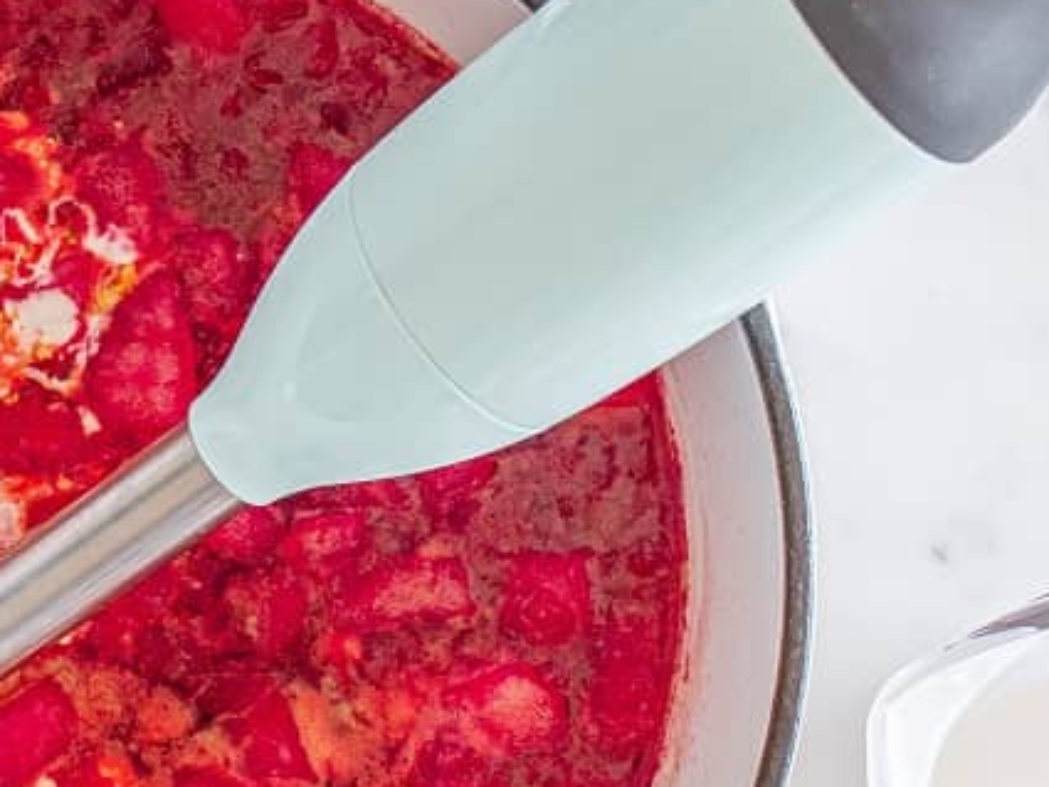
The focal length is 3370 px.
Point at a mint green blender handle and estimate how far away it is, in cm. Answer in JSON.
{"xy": [556, 223], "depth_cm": 46.2}
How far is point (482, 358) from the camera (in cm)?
47.5
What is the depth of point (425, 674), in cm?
61.6
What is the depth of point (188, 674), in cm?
62.0
